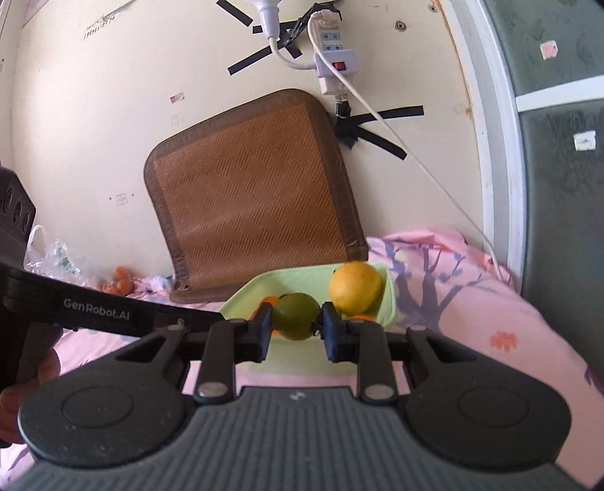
Give the depth of the spot at pixel (422,284) relative to the camera.
a. 13.5 inches
b. 7.4 inches
c. 24.4 inches
a. 13.5 inches
Does the spot at pixel (322,408) or the spot at pixel (145,233) sit farther from the camera?
a. the spot at pixel (145,233)
b. the spot at pixel (322,408)
a. the spot at pixel (145,233)
Please tell me the depth of the spot at pixel (230,80) as seen from the camera.
a. 10.6 inches
b. 18.2 inches
b. 18.2 inches
Say the depth of the spot at pixel (261,261).
a. 20.5 inches
b. 56.8 inches
c. 12.3 inches
d. 34.1 inches
a. 20.5 inches
Checking: how far is the spot at pixel (145,233) from the spot at pixel (230,80)?
a. 32.3 inches
b. 14.8 inches
b. 14.8 inches
